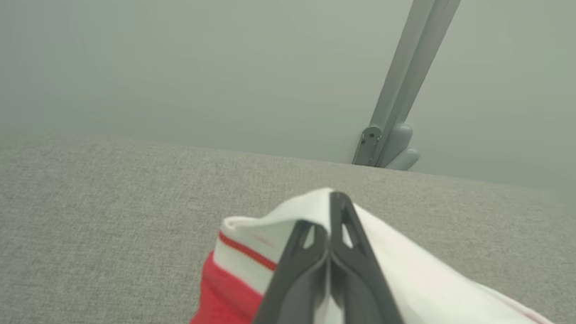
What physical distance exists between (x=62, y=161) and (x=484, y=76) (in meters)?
0.593

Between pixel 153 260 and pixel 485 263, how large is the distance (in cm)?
23.4

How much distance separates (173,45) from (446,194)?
429 mm

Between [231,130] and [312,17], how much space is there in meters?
0.233

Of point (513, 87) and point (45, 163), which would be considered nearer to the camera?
point (45, 163)

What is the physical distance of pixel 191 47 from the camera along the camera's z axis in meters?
0.532

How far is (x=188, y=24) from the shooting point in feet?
1.675

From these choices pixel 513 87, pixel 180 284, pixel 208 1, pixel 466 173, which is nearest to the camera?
pixel 180 284

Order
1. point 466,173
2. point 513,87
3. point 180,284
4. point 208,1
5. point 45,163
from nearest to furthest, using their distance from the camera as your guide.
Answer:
point 180,284 → point 45,163 → point 208,1 → point 513,87 → point 466,173

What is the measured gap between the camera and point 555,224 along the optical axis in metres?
0.301

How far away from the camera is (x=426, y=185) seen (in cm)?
32.4

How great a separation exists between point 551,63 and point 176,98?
61.8 centimetres

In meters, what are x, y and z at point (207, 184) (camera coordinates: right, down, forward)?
(-0.062, 0.018, 0.274)

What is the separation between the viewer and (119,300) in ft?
0.626

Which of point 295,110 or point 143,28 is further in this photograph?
point 295,110

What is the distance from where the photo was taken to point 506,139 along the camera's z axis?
0.643 m

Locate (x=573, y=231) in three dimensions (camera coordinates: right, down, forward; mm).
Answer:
(268, 64, 298)

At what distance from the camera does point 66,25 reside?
1.678ft

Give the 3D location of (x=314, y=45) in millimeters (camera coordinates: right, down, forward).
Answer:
(40, -173, 526)

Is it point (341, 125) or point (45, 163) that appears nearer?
point (45, 163)

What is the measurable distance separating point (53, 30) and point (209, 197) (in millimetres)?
426

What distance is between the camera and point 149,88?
0.573 m

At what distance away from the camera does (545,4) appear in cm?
48.8
